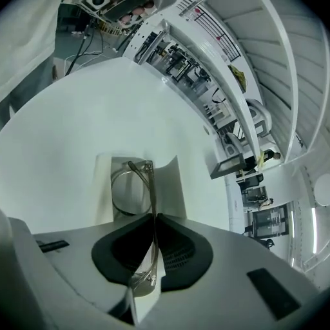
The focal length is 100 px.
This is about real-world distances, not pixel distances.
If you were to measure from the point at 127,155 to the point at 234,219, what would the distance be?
99.3 cm

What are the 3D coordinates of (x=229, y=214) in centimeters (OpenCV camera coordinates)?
(55.1, 42.1, 70.4)

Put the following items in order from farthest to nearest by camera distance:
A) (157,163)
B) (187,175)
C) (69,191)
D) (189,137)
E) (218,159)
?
(218,159) > (189,137) > (187,175) > (157,163) > (69,191)

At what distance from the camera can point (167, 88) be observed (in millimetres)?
376

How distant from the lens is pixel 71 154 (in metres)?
0.085

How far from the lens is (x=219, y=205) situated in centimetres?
28.1

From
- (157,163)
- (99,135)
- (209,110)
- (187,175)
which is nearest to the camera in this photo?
(99,135)

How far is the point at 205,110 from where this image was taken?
3485 mm

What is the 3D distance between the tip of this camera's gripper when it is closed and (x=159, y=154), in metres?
0.105

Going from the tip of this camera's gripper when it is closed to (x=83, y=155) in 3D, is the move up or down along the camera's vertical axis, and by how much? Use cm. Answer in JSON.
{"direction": "up", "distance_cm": 6.4}

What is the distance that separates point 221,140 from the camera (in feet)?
4.490

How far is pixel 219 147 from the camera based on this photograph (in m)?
1.129

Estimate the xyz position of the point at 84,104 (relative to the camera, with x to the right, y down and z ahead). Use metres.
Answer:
(-0.128, -0.100, 0.112)

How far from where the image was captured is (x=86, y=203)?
0.273 feet

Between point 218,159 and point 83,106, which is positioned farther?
point 218,159

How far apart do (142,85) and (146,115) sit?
0.138 metres

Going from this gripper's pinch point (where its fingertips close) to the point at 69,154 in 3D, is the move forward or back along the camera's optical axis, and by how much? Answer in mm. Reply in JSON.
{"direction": "back", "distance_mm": 22}

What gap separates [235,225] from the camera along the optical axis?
26.36 inches

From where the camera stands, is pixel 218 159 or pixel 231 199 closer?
pixel 218 159

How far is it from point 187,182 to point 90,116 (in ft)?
0.714

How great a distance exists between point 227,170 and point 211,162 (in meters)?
0.096

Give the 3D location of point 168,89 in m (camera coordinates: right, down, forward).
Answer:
(0.021, -0.331, 0.368)

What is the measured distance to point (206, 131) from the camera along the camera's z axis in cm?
47.1

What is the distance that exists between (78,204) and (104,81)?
0.246 meters

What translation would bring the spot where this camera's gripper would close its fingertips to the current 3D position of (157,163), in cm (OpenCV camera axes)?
(0.3, -5.5, 6.6)

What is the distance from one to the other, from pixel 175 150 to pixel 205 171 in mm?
136

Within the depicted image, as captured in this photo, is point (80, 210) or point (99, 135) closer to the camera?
point (80, 210)
